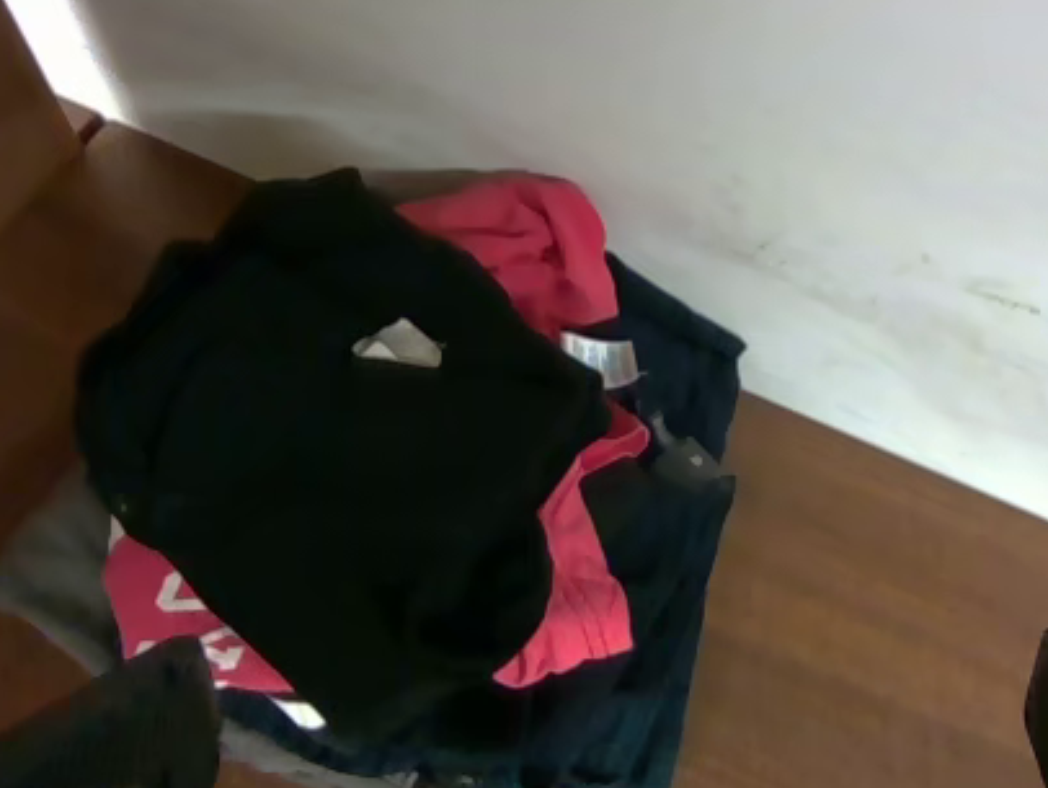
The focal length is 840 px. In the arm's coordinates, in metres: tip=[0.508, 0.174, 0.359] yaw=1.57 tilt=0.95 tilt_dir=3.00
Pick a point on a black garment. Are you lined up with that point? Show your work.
Black garment: pixel (331, 479)
Going straight down, the gripper lands at: (484, 779)
Gap right in the picture ≈ -0.069 m
Gap up in the picture ≈ 0.096 m
Picture right, in the arm's axes = (cos(yaw), sin(yaw)) = (cos(1.57), sin(1.57)) = (0.001, 1.000)
Picture up, in the arm's axes = (-sin(yaw), cos(yaw)) = (-1.000, 0.001)
Move = gap right × picture right + gap up × picture up = -0.069 × (0.001, 1.000) + 0.096 × (-1.000, 0.001) = (-0.096, -0.069) m
Goal = tip + move = (0.508, 0.174) + (-0.096, -0.069) = (0.412, 0.105) m
Distance to move = √((-0.096)² + (-0.069)²) = 0.118 m
Lined up (within 0.02 m)? 0.118 ≥ 0.02, so no
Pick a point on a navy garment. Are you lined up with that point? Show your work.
Navy garment: pixel (579, 732)
Going straight down, the gripper lands at: (484, 779)
Gap right in the picture ≈ 0.040 m
Gap up in the picture ≈ 0.020 m
Picture right, in the arm's axes = (cos(yaw), sin(yaw)) = (cos(1.57), sin(1.57)) = (0.001, 1.000)
Picture up, in the arm's axes = (-sin(yaw), cos(yaw)) = (-1.000, 0.001)
Move = gap right × picture right + gap up × picture up = 0.040 × (0.001, 1.000) + 0.020 × (-1.000, 0.001) = (-0.020, 0.040) m
Goal = tip + move = (0.508, 0.174) + (-0.020, 0.040) = (0.488, 0.214) m
Distance to move = √((-0.020)² + 0.040²) = 0.045 m
Lined up (within 0.02 m)? 0.045 ≥ 0.02, so no
